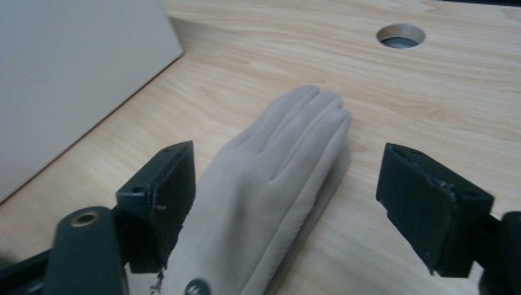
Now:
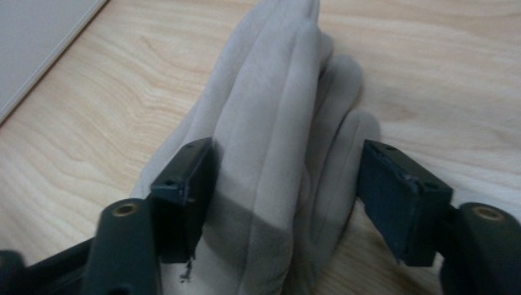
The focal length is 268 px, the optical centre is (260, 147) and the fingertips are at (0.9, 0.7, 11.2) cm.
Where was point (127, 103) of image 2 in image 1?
[192, 127]
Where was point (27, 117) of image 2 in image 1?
[112, 128]
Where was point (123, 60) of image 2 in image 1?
[188, 100]
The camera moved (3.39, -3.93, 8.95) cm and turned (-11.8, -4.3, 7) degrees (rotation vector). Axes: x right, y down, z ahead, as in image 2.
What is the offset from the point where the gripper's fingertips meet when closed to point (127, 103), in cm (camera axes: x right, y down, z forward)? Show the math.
In image 1: (192, 127)
Lens distortion: small
With the camera's turn undone = (192, 127) rotated by (11.8, 4.3, -7) degrees = (206, 78)
Disparity in x = 206 - 127 = 79 px
Pixels from centre = 206 - 260 = -54 px
Depth = (focal length * move right - pixels from centre * move ahead) / disparity = (268 * 3.39 - (-54) * 8.95) / 79 = (908.52 - (-483.3)) / 79 = 1391.82 / 79 = 17.6 cm
Right of the camera = (x - centre x) * depth / focal length = (127 - 260) * 17.6 / 268 = -8.7 cm
Down from the camera = (y - centre y) * depth / focal length = (103 - 147) * 17.6 / 268 = -2.9 cm
Offset = (right, down, depth) - fingertips = (-8.7, -2.9, 17.6) - (0.9, 0.7, 11.2) = (-9.6, -3.6, 6.4) cm
Would the fingertips close on that exact spot? no
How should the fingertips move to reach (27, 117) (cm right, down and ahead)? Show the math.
In image 1: (112, 128)
Lens distortion: small
With the camera's turn undone = (112, 128) rotated by (11.8, 4.3, -7) degrees = (129, 90)
Disparity in x = 129 - 27 = 102 px
Pixels from centre = 129 - 260 = -131 px
Depth = (focal length * move right - pixels from centre * move ahead) / disparity = (268 * 3.39 - (-131) * 8.95) / 102 = (908.52 - (-1172.45)) / 102 = 2080.97 / 102 = 20.4 cm
Right of the camera ~ -17.9 cm
Down from the camera ~ -2.3 cm
Offset = (right, down, depth) - fingertips = (-17.9, -2.3, 20.4) - (0.9, 0.7, 11.2) = (-18.8, -3.0, 9.2) cm
Would the fingertips close on that exact spot? no
